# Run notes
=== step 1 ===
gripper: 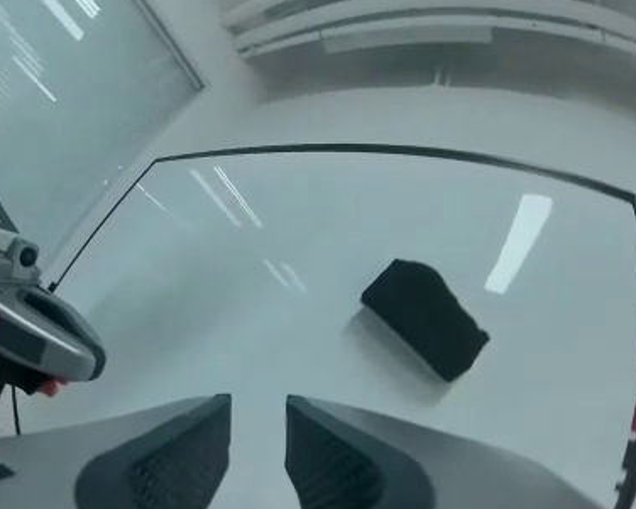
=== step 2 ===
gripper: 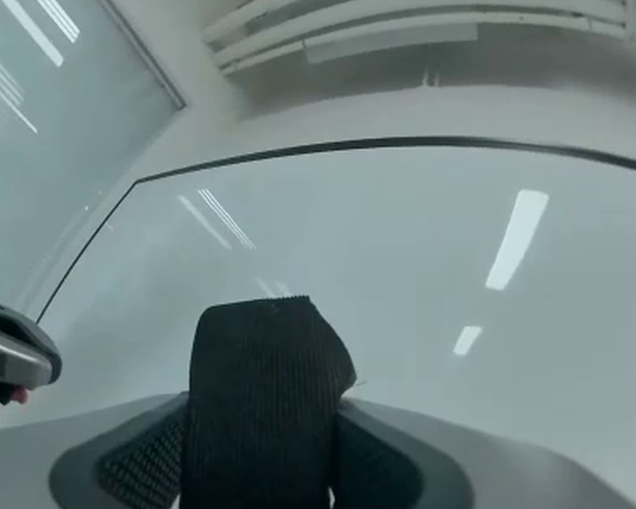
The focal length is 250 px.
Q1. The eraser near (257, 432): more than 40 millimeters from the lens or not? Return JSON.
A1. {"result": true}

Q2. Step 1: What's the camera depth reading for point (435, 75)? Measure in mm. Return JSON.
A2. {"result_mm": 1162}

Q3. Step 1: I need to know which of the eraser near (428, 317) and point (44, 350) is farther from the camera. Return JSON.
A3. {"result": "eraser near (428, 317)"}

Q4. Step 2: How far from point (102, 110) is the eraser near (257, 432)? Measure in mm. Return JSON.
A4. {"result_mm": 1437}

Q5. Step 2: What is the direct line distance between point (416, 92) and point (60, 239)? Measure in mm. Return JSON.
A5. {"result_mm": 1718}

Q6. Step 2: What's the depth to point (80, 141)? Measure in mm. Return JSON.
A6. {"result_mm": 782}

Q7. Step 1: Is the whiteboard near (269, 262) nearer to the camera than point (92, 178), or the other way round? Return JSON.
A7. {"result": "whiteboard near (269, 262)"}

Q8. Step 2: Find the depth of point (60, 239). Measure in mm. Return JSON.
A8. {"result_mm": 751}

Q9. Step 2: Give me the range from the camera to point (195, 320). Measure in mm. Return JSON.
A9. {"result_mm": 280}

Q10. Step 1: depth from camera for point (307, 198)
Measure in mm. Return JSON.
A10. {"result_mm": 410}

